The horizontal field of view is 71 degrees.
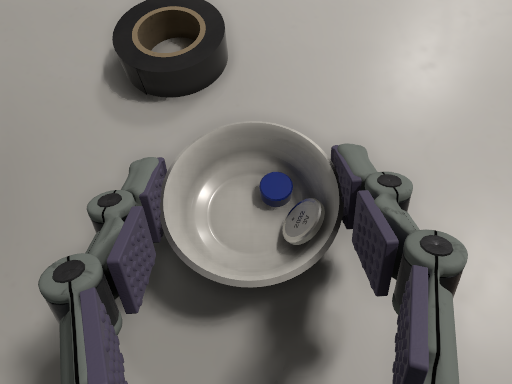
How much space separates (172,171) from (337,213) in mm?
65

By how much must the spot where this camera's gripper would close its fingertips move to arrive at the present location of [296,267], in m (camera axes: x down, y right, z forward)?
(0.025, 0.016, -0.017)

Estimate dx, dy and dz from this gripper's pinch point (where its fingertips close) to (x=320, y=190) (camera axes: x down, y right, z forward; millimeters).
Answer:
(-1, 28, 6)

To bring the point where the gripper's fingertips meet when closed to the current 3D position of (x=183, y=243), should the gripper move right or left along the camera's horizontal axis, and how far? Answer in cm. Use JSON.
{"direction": "left", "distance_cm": 2.4}

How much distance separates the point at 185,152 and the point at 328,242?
0.218 ft

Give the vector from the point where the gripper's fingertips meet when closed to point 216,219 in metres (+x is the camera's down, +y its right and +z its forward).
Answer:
(0.011, -0.015, 0.012)

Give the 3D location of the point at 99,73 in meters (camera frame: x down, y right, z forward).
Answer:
(-0.070, -0.092, 0.212)

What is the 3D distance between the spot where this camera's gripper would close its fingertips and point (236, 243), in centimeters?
2.2

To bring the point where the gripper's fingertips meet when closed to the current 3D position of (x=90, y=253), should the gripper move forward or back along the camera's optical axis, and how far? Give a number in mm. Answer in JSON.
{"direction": "back", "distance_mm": 39}

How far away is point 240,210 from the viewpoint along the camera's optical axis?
154 mm

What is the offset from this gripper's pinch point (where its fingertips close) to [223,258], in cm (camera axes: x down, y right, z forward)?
(2.6, -1.1, 0.2)

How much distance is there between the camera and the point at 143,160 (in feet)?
0.464

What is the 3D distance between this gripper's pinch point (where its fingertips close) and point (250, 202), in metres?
0.016

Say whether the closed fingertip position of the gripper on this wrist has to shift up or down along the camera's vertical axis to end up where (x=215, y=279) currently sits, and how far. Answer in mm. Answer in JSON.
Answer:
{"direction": "down", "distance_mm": 29}

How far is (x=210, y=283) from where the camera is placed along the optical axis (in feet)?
0.508

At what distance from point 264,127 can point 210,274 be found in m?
0.065

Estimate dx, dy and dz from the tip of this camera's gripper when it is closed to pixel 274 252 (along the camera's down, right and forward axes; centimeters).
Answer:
(2.4, 0.9, 0.4)

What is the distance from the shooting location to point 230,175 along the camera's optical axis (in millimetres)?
160

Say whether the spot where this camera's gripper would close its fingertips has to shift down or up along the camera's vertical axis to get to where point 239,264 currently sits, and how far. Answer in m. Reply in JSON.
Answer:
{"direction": "down", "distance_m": 0.028}

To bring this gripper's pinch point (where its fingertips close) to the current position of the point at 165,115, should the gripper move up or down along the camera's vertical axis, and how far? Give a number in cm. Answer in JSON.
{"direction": "up", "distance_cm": 4.2}
